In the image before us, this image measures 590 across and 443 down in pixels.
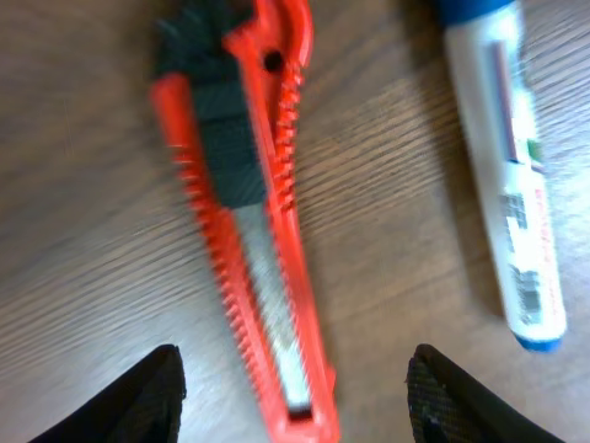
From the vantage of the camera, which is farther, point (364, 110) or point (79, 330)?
point (79, 330)

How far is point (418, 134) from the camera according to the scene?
4.18 inches

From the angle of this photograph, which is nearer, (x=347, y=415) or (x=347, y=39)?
(x=347, y=39)

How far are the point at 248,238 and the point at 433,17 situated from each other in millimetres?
71

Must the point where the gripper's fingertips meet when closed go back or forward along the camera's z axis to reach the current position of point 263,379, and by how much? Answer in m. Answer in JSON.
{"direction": "forward", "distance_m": 0.030}

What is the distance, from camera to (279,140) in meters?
0.10

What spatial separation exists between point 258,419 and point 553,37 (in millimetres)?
149

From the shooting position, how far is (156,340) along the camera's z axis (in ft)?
0.42

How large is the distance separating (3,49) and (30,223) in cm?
4.4

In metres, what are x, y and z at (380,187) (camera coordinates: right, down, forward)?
(0.024, -0.009, 0.112)

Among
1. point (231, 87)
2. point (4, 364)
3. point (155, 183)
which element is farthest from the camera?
point (4, 364)

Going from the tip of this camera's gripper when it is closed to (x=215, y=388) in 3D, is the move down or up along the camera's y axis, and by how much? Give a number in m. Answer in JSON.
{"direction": "down", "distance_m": 0.023}

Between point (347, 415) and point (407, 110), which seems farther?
point (347, 415)

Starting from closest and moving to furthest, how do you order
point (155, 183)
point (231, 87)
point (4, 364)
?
1. point (231, 87)
2. point (155, 183)
3. point (4, 364)

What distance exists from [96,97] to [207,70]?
0.105 ft

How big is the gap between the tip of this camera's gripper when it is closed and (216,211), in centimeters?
4.2

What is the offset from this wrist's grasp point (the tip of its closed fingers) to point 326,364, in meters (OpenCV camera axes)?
(0.010, 0.012, 0.033)

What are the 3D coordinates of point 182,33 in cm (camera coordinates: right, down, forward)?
(-2.4, -4.0, 8.6)

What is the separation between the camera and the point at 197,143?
93 millimetres

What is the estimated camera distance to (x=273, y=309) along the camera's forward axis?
117mm

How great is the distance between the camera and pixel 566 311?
13.4 cm

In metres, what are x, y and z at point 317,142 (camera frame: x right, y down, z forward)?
(0.006, -0.021, 0.106)

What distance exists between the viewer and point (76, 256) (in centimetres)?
11.5

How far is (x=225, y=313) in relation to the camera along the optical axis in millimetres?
126

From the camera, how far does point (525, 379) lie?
0.14 metres
